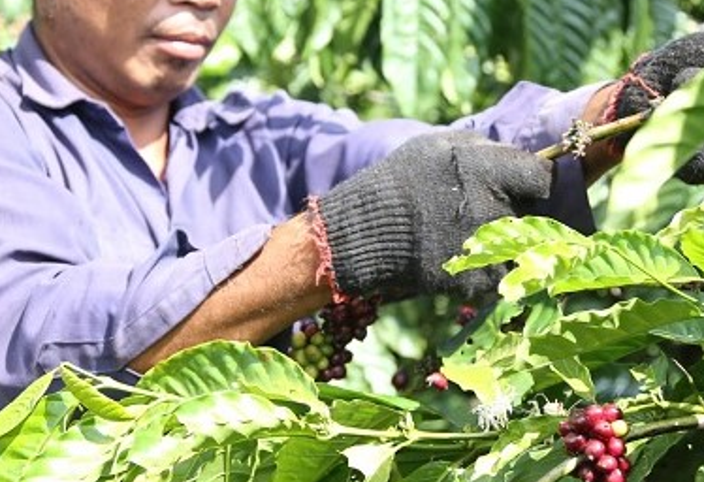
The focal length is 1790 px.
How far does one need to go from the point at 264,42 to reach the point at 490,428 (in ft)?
6.04

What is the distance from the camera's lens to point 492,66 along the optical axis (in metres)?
3.38

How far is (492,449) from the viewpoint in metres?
1.35

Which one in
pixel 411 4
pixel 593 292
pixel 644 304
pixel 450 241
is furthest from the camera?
pixel 411 4

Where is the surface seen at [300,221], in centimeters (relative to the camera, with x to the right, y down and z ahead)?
(-5, -2, 174)

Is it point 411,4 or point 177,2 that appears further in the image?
point 411,4

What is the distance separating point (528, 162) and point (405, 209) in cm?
14

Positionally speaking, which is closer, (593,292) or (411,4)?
(593,292)

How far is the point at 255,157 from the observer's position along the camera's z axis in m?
2.27

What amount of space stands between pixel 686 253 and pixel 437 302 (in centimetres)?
183

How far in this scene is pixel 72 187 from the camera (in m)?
2.05

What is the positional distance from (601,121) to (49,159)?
2.09 feet

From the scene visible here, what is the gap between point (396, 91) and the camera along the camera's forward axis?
118 inches

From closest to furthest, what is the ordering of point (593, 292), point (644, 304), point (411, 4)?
point (644, 304), point (593, 292), point (411, 4)

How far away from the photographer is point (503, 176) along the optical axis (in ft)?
5.61

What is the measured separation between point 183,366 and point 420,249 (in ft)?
1.18

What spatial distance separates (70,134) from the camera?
2.10 meters

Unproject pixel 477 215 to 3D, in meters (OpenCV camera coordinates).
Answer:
(0.12, -0.02, 1.65)

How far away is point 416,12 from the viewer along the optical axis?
9.94 ft

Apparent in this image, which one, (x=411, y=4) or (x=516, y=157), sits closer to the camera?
(x=516, y=157)

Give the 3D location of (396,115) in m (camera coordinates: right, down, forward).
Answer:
(0.09, -0.24, 3.44)

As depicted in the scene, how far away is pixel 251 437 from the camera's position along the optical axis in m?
1.31

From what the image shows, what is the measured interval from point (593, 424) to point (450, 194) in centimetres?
51
